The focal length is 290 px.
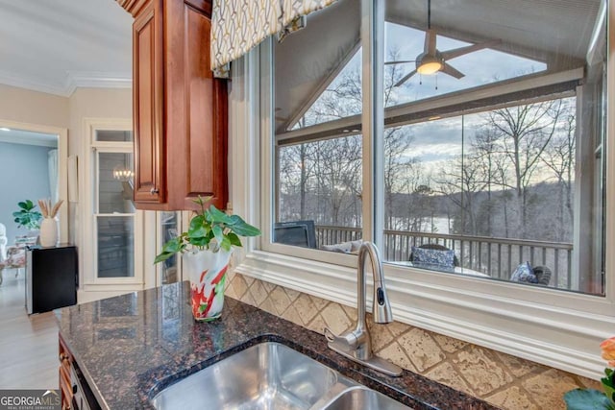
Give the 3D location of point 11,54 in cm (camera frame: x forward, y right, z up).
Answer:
(302, -308, 157)

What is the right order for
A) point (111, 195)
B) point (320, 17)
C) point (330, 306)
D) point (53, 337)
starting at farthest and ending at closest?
point (111, 195) > point (53, 337) > point (320, 17) > point (330, 306)

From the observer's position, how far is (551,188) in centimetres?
107

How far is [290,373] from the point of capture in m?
1.04

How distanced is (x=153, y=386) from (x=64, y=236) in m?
4.39

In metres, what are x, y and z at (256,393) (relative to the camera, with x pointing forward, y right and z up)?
(1.05, -0.19, -0.68)

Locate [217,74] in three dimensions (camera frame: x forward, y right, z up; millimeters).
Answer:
(1417, -438, 637)

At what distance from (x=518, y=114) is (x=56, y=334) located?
444 cm

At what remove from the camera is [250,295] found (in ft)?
4.58

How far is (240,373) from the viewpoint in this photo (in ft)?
3.35

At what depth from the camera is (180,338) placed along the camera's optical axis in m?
1.06

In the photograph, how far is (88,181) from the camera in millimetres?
3592

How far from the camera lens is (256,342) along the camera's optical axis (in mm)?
1066

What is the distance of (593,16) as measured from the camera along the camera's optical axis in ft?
3.01

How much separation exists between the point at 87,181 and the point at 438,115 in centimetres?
397

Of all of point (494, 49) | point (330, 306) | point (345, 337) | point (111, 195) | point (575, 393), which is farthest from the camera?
point (111, 195)

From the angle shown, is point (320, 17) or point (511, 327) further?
point (320, 17)

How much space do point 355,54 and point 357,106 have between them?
210mm

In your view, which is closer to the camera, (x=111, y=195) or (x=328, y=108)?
(x=328, y=108)

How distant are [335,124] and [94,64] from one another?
3.40 meters

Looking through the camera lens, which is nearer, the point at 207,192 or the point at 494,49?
the point at 207,192

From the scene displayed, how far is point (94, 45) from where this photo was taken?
2889 millimetres

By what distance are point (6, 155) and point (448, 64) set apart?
882 centimetres
